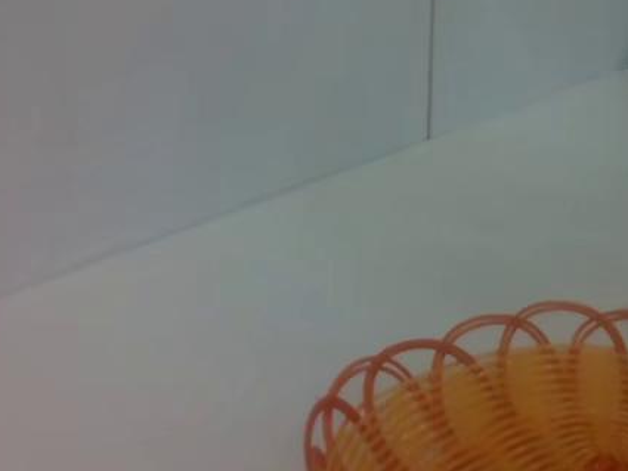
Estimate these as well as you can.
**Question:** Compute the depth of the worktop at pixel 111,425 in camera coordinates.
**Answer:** About 38.3 cm.

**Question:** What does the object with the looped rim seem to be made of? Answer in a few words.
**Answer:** Woven wicker or wicker-like plastic

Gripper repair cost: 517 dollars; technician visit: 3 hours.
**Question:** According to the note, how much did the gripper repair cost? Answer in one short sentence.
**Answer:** The gripper repair cost 517 dollars.

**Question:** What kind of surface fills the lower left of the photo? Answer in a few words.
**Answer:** A plain, pale, flat surface

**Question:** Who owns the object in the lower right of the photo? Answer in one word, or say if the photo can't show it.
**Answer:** Unknown

